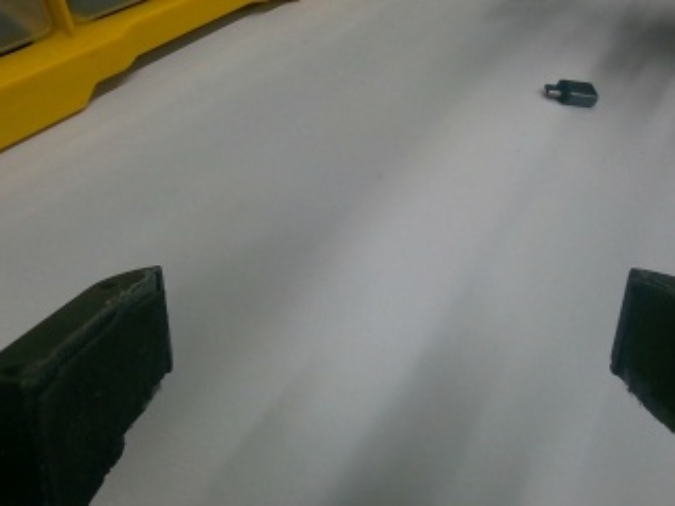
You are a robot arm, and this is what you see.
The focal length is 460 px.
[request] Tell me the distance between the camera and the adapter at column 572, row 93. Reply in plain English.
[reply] 24.0 cm.
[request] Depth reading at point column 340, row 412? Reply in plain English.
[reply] That's 13.8 cm.
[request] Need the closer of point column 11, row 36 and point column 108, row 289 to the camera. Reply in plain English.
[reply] Point column 108, row 289 is nearer the lens.
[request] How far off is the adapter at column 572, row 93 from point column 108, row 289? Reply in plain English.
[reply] Somewhere around 24.7 cm.
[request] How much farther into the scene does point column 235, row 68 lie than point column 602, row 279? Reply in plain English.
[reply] 5.3 cm.
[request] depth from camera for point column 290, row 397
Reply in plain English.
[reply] It's 13.9 cm away.
